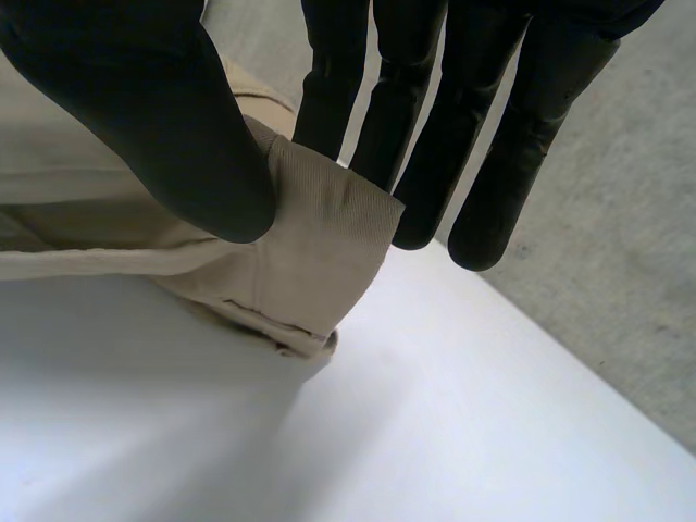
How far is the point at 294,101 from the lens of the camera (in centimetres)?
81.2

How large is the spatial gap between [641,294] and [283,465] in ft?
1.794

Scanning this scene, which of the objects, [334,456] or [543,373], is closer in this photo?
[334,456]

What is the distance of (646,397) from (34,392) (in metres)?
0.703

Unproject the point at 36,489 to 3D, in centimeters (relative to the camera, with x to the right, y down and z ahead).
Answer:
(-13.1, 9.9, 18.1)

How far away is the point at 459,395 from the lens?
397 mm

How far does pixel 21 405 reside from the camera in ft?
0.665

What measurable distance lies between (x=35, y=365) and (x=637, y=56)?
2.245 feet

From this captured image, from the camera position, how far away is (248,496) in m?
0.228

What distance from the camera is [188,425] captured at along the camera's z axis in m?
0.240

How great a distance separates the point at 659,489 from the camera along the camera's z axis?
45.9 cm

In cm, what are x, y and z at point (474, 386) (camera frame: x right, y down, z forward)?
(12.9, 12.7, 42.2)

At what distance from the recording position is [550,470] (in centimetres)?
38.5

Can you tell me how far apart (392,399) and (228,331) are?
0.142m

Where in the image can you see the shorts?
(314, 239)

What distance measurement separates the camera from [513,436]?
0.392 m

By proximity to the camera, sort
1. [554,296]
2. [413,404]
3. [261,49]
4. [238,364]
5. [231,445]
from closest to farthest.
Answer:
1. [231,445]
2. [238,364]
3. [413,404]
4. [554,296]
5. [261,49]

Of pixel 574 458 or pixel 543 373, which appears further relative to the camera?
pixel 543 373
